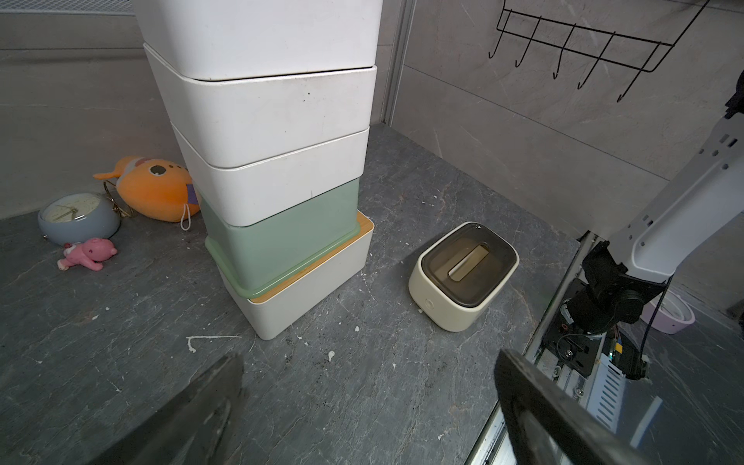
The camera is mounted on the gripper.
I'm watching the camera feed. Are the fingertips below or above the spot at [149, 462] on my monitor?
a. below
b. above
b.
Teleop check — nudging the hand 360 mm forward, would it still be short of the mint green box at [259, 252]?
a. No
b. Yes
a.
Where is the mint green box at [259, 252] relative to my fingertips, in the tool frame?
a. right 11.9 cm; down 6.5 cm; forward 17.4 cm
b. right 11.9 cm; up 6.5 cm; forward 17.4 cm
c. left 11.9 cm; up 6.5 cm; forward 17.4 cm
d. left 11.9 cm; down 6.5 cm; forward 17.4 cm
d.
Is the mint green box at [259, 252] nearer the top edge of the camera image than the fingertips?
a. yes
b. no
a.
